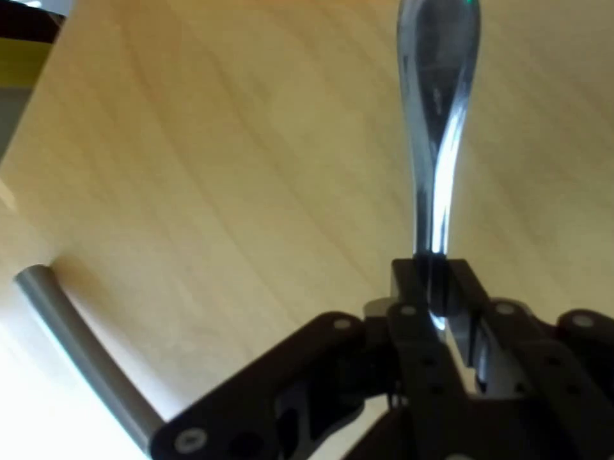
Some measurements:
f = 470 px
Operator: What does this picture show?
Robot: A black robotic gripper holds a shiny metal utensil over a light wooden surface, with a grey rod or tube lying to the left.
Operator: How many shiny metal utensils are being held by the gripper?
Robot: The gripper is holding one shiny metal utensil.
Operator: Estimate the distance from the camera to the spot at (439, 96).
Robot: 147 millimeters
Operator: For this image, determine the depth of pixel (320, 101).
Robot: 218 millimeters
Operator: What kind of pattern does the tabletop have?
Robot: Light wood grain
